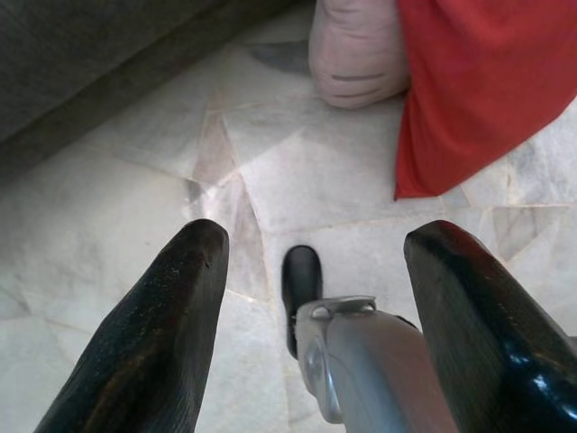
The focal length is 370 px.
Compute the norm of the vector from pixel [398, 62] to pixel [521, 96]. Answer in inches.
6.3 inches
What depth would a depth sensor at the camera report for pixel [521, 96]? Answer in inches.
18.1 inches
If I drew a straight line from pixel [258, 175] to pixel [349, 409], how long would it be? Answer in inches.
19.4 inches
Pixel [269, 359] — depth? Answer in inches.
25.0 inches
need distance pixel [150, 179] to pixel [312, 317]
Answer in inches.
16.8 inches
